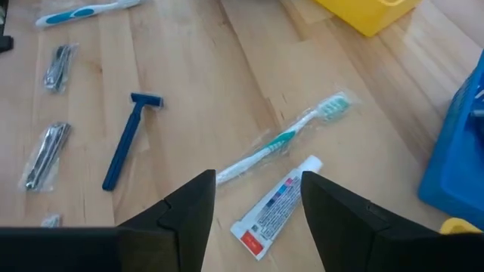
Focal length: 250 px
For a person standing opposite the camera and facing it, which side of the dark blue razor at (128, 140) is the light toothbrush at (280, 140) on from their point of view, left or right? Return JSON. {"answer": "left"}
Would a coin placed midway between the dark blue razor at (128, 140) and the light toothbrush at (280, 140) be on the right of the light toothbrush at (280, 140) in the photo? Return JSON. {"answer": "no"}
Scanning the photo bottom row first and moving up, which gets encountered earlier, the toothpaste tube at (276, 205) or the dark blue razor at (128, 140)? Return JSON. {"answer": "the toothpaste tube"}
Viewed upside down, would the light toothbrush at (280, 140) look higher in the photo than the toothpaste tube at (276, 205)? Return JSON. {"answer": "no"}
